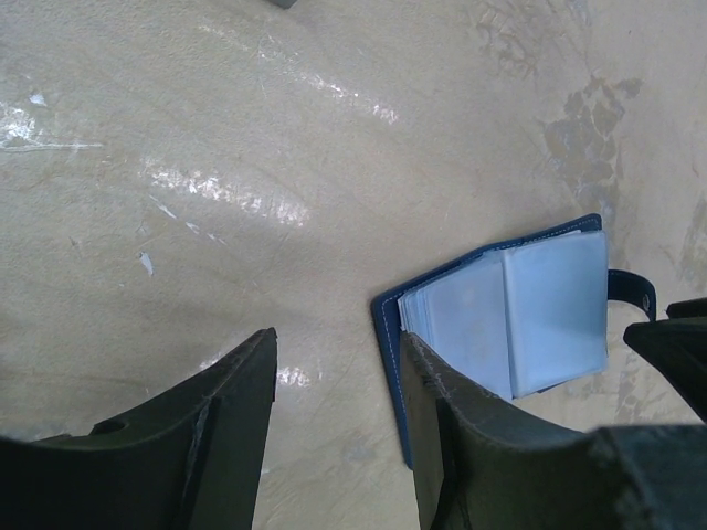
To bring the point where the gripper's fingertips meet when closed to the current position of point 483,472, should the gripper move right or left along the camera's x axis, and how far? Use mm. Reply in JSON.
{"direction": "right", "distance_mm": 23}

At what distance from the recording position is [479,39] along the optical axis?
22.0 centimetres

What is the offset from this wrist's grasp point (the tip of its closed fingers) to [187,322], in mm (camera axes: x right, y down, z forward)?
(-57, -4, 13)

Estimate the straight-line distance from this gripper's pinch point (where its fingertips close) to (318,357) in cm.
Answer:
5.0

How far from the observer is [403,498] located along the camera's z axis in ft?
0.78

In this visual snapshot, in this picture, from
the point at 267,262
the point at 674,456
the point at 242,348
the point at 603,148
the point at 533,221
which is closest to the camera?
the point at 674,456

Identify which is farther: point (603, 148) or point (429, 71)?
point (603, 148)

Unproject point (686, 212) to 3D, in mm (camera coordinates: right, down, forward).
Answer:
(287, -49, 375)

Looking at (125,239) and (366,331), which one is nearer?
(125,239)

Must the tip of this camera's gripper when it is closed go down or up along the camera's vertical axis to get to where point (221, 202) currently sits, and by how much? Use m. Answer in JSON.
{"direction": "up", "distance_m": 0.049}

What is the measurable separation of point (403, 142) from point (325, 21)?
6.1 centimetres

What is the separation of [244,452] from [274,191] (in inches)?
4.04

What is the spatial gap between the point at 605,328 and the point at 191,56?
0.26 meters

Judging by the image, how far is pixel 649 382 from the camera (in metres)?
0.38

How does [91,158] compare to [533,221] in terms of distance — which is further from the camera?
[533,221]

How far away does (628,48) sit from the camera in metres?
0.29

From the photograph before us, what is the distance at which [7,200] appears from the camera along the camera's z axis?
0.421 feet

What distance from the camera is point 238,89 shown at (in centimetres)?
16.0

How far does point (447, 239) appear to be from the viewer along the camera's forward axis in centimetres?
22.6

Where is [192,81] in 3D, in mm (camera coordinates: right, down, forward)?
(-59, -66, 151)

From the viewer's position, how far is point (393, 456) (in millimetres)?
228

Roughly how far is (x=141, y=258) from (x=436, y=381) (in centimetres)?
11.2

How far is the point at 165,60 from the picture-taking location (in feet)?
0.48

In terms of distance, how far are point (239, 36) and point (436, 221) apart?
0.12m

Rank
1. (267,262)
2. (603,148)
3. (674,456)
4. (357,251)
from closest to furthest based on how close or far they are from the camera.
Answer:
(674,456) → (267,262) → (357,251) → (603,148)

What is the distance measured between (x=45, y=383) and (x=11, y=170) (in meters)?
0.07

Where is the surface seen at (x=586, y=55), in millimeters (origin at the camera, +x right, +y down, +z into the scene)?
(142, -135, 269)
